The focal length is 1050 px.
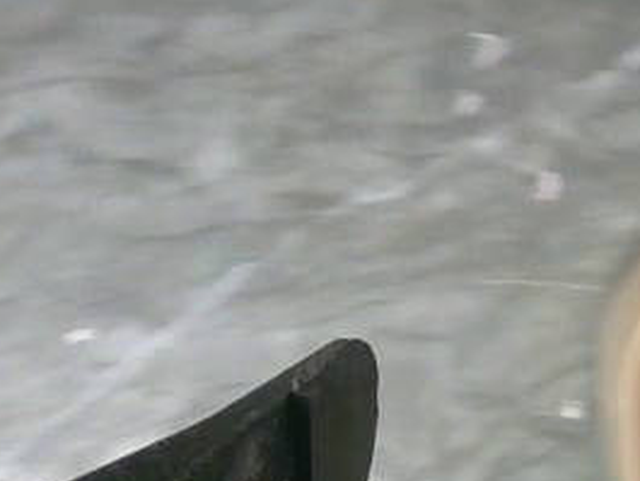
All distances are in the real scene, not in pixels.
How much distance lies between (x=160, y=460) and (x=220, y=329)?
18.8 cm

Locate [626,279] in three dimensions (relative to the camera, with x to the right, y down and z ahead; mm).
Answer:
(87, 11, 293)

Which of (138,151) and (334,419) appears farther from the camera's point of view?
(138,151)

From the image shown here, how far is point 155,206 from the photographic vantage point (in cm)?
29.4

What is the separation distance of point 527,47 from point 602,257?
0.063 meters

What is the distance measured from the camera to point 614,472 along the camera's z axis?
0.999ft

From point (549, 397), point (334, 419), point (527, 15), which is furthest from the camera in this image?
point (549, 397)

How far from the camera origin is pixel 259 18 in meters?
0.283

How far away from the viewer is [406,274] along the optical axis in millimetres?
295

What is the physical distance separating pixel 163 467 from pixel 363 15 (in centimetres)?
19.1

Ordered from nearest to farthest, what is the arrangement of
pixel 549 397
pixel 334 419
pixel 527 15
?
pixel 334 419
pixel 527 15
pixel 549 397

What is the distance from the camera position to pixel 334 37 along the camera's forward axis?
283mm

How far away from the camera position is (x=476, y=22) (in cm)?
28.0

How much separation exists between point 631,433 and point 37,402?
0.157 meters

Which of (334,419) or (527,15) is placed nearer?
(334,419)

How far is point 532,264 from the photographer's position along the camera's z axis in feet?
0.960

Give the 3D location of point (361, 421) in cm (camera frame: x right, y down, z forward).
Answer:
(0.6, 2.6, 15.2)

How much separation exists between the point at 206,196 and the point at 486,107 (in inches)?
3.03

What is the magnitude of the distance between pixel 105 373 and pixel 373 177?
0.286 feet

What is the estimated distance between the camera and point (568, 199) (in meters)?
0.289

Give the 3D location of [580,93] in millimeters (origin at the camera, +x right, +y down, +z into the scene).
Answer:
(71, -41, 283)

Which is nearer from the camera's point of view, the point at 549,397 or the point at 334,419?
the point at 334,419

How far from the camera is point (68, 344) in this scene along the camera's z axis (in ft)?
0.991
